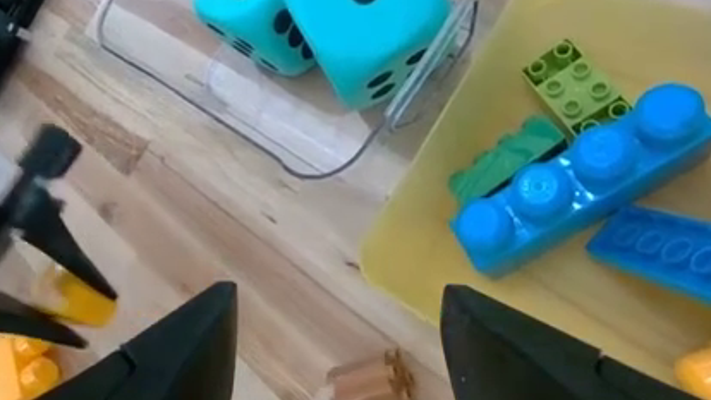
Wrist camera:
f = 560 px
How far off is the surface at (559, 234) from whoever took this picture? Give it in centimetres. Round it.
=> 31 centimetres
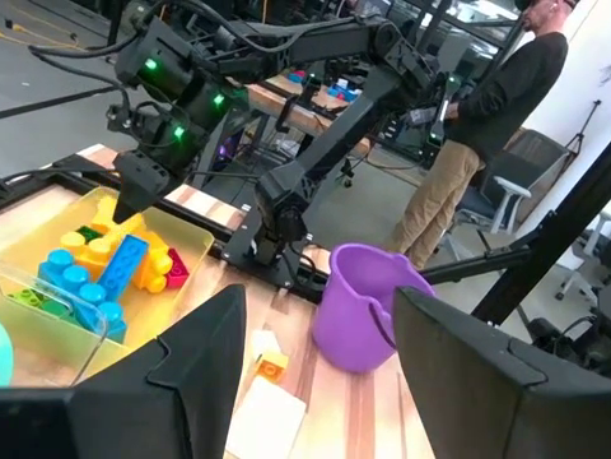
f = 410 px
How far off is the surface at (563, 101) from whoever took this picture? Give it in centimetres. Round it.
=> 364 centimetres
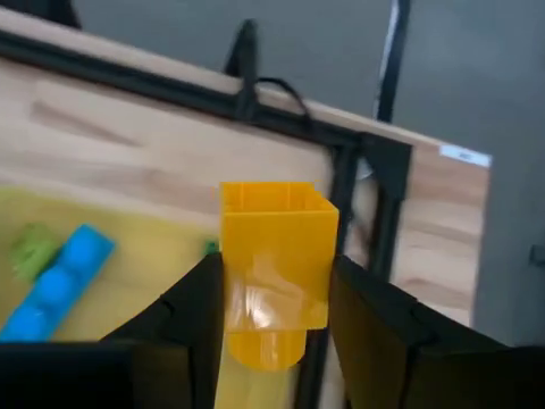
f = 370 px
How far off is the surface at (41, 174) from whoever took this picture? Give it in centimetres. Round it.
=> 31 centimetres
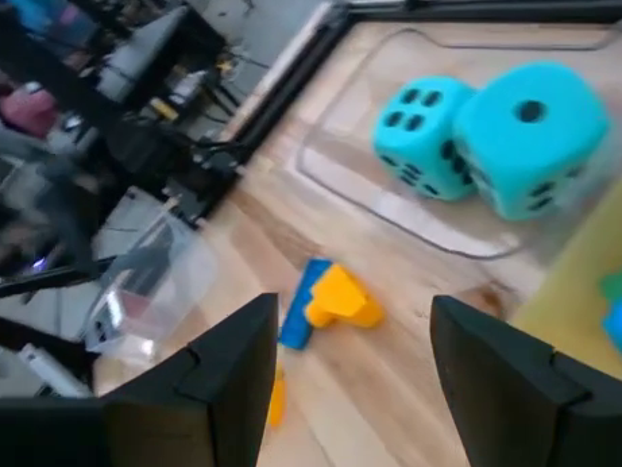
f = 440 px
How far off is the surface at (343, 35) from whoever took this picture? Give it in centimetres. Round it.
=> 73 centimetres
